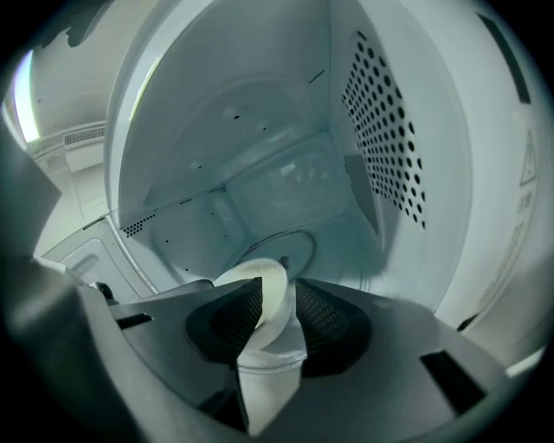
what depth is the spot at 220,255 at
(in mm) 279
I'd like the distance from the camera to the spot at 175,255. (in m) 0.194
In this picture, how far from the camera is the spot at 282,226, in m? 0.330
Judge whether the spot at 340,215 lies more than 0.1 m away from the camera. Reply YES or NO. YES.
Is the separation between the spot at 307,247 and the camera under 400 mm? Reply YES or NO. YES.
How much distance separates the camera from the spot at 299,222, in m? 0.311
